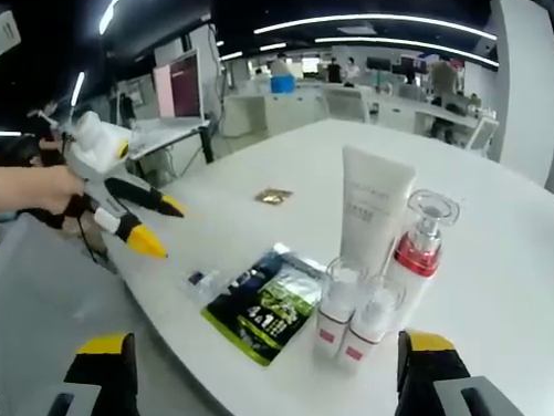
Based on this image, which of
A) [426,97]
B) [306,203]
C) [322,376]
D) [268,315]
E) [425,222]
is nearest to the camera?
[425,222]

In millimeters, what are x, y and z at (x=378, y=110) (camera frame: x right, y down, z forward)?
(1045, -1028, 2112)

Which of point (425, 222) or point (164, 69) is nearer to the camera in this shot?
point (425, 222)

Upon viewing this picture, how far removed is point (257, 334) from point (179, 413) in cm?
12.8

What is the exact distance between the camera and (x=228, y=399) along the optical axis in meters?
0.17

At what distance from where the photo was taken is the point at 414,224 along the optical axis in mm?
147

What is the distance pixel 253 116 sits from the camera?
3.47 m

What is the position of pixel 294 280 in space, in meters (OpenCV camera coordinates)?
(0.024, 0.095, 0.297)

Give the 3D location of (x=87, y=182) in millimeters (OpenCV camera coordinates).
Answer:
(-228, -39, 216)

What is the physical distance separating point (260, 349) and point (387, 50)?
5.20 meters

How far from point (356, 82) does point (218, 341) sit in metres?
5.17

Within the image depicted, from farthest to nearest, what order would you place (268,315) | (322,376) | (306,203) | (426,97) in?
(426,97)
(306,203)
(268,315)
(322,376)

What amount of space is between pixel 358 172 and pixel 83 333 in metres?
0.41

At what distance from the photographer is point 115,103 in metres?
1.11

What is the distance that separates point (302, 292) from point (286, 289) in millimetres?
21

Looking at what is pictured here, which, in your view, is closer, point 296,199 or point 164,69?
point 296,199

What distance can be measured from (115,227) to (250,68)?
5.14 metres

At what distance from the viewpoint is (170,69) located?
2.154 ft

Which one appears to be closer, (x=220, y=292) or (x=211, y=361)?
(x=211, y=361)

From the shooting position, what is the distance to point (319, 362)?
200 mm

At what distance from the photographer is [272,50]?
4165 millimetres

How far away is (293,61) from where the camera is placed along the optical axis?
428.5cm

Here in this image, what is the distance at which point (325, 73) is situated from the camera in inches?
168.13
